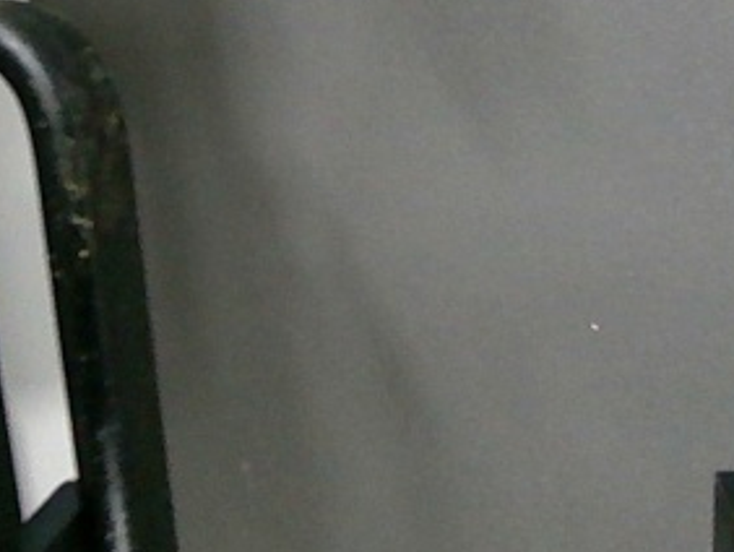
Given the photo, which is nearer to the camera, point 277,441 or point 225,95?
point 225,95

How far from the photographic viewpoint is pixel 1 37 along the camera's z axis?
0.13 metres

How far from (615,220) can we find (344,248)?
7.8 centimetres

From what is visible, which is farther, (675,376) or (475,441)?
(475,441)

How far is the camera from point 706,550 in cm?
28.4

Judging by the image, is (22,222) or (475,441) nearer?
(22,222)

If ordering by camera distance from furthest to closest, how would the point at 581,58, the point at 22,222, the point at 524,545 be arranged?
the point at 524,545 > the point at 581,58 > the point at 22,222

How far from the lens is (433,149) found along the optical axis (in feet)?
0.91

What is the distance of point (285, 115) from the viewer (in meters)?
0.29

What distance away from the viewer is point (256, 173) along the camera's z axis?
295 mm

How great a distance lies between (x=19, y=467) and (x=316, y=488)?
15.2cm

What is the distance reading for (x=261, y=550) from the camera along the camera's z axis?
32.9cm

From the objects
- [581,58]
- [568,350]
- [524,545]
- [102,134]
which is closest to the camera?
[102,134]

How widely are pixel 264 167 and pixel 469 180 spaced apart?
0.198ft

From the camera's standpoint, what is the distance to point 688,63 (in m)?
0.25

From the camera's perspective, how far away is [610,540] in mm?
292

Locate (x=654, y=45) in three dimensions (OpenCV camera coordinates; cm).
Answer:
(7.4, -5.9, 25.1)

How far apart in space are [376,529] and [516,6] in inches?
6.33

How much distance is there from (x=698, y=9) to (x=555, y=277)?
8.2cm

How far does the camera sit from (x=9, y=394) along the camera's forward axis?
17.3 cm

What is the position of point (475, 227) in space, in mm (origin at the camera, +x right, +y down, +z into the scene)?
(30, -14, 280)

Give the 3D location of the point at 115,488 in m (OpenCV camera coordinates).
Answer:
(-0.032, 0.027, 0.139)

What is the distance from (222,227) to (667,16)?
0.14m
